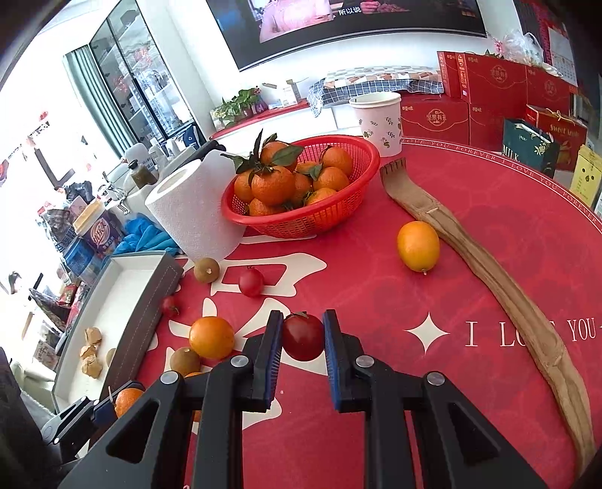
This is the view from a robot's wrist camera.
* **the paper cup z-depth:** 24.7 centimeters.
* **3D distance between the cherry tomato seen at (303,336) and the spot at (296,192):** 15.0 centimeters.
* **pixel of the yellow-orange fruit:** (418,246)
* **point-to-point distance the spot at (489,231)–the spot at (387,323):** 12.9 centimeters.
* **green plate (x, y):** Not in this picture.
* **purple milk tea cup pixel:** No purple milk tea cup in view.
